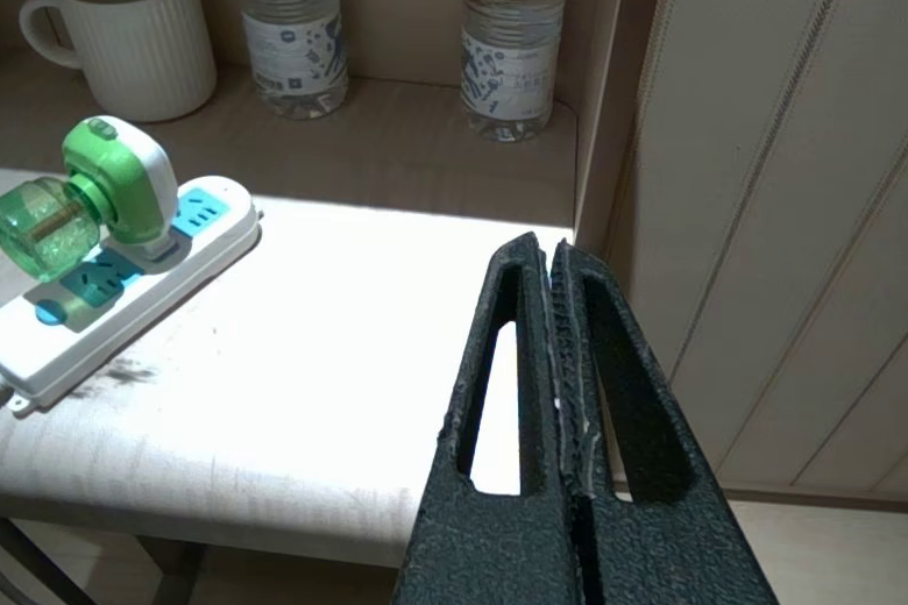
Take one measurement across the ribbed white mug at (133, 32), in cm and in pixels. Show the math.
Real size ≈ 13.0 cm
Edges: (42, 54), (203, 16)
Size in pixels = √((203 - 42)² + (54 - 16)²) = 165 px
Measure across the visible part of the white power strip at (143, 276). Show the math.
Real size ≈ 17.6 cm
Edges: (0, 373), (252, 203)
Size in pixels = √((252 - 0)² + (373 - 203)²) = 304 px
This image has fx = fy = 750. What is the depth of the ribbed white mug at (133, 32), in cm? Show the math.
Depth = focal length · real size / size in pixels = 750 · 13.0 / 165 = 59.1 cm
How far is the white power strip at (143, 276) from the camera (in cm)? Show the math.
Depth = focal length · real size / size in pixels = 750 · 17.6 / 304 = 43.4 cm
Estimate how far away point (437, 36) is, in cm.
61.6
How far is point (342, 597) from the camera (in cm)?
101.5
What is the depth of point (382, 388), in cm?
43.2
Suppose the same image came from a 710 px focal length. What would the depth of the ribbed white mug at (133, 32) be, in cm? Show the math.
Depth = focal length · real size / size in pixels = 710 · 13.0 / 165 = 55.9 cm
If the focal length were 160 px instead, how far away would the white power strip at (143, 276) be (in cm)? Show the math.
Depth = focal length · real size / size in pixels = 160 · 17.6 / 304 = 9.3 cm
